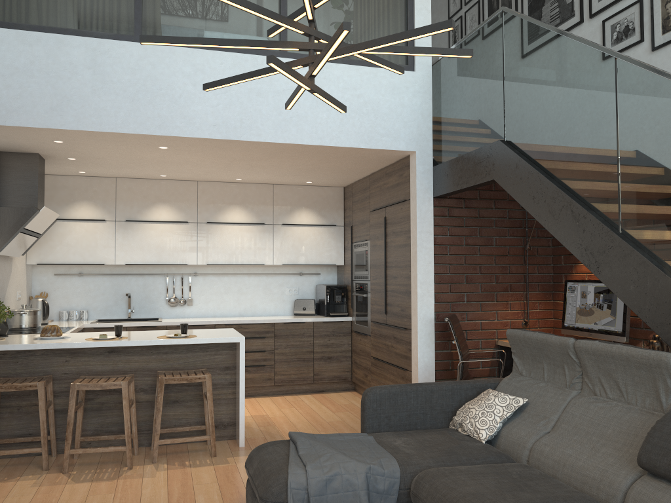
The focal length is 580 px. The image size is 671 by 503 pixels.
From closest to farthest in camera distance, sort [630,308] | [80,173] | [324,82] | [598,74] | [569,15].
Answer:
1. [630,308]
2. [598,74]
3. [324,82]
4. [569,15]
5. [80,173]

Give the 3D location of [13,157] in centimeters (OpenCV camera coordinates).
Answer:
(-277, -81, 500)

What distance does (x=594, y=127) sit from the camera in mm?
3235

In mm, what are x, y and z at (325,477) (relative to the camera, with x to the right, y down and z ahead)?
(-46, 1035, 2657)

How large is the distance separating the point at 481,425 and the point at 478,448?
0.22 metres

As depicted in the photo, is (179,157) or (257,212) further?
(257,212)

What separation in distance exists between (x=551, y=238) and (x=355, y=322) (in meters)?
2.67

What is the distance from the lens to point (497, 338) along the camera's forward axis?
204 inches

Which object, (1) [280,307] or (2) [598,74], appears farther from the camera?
(1) [280,307]

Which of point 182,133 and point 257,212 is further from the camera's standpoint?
point 257,212

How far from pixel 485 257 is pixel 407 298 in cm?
79

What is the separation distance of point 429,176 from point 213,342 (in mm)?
2293

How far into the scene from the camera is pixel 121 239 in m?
6.28

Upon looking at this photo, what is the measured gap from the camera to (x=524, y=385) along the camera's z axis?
11.4ft

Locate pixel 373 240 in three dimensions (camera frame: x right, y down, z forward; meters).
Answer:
(0.39, -0.11, 6.04)

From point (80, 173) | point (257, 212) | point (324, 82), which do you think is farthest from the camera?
point (257, 212)

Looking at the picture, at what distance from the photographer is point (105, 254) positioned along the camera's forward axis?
623 centimetres

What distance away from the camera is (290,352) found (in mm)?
6481

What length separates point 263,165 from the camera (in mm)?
5641

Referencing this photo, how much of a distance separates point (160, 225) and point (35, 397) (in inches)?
99.2

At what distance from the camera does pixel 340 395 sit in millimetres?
6450

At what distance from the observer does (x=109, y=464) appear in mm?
4093

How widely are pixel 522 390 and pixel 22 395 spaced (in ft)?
11.6
